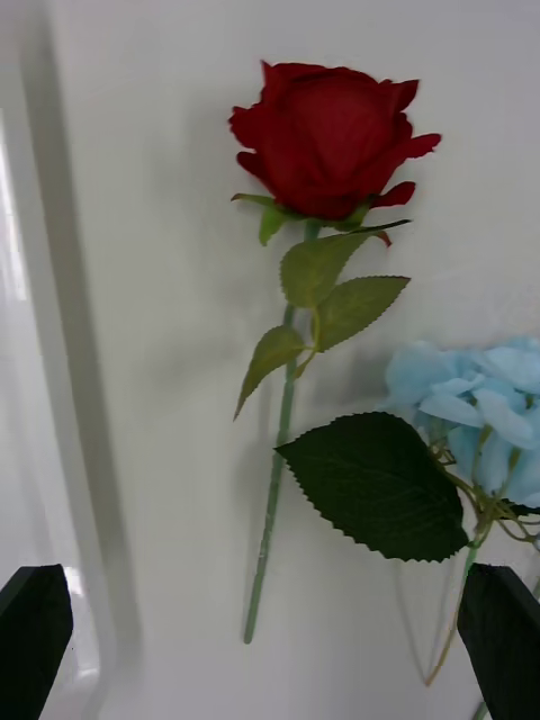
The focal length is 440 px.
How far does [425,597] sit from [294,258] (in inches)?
10.47

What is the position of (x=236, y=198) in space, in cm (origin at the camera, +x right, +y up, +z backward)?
(-1.6, 8.6, -23.3)

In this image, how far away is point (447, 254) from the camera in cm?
25.7

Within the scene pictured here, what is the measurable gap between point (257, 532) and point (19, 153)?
24.6 cm

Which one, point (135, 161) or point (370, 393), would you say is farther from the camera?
point (370, 393)

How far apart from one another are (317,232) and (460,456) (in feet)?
0.470

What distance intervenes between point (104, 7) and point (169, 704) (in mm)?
423

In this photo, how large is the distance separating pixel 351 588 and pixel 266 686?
0.321ft

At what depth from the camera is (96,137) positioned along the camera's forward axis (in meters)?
0.218

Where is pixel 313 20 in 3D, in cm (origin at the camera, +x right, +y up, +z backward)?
(2.3, 17.1, -21.9)

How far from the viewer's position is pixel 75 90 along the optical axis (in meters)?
0.212

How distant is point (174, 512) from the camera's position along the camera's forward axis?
0.272 m

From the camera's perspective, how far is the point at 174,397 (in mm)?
255

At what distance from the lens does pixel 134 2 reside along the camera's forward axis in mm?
207

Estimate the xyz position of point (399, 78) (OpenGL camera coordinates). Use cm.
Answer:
(7.0, 14.9, -23.1)

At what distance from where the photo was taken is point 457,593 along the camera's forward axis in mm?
318

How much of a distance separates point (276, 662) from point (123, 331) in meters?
0.256

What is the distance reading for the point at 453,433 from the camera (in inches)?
9.14

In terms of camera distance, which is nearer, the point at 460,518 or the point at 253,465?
the point at 460,518

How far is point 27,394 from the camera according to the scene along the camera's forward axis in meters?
0.204

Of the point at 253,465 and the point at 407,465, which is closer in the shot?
the point at 407,465
